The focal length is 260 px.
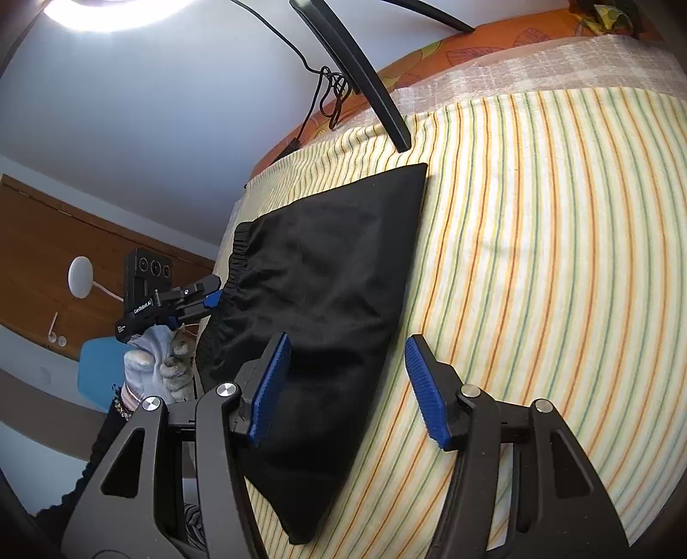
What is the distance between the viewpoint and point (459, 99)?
140 mm

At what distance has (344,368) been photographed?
0.401ft

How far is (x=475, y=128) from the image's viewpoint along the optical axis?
0.125 meters

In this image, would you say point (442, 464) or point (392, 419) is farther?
point (392, 419)

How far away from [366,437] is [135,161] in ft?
3.097

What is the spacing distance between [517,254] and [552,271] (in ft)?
0.059

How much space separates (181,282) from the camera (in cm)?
141.0

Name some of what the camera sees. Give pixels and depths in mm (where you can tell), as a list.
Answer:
- wooden door [56, 267]
- black pants [326, 301]: 150 mm
- striped bedsheet [537, 267]: 86 mm

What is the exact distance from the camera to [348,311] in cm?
13.2

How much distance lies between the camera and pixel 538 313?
8.1cm

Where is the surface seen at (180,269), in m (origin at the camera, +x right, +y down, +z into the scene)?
(-1.015, -0.028, 1.422)

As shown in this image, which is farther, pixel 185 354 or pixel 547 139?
pixel 185 354

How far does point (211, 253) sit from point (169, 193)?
0.780 m

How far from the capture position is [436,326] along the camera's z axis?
114 mm

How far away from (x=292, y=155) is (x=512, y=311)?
1.013 ft

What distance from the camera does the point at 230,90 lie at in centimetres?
31.9

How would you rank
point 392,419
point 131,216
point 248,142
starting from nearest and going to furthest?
1. point 392,419
2. point 248,142
3. point 131,216

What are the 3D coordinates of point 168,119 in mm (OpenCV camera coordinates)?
(-374, -326, 397)
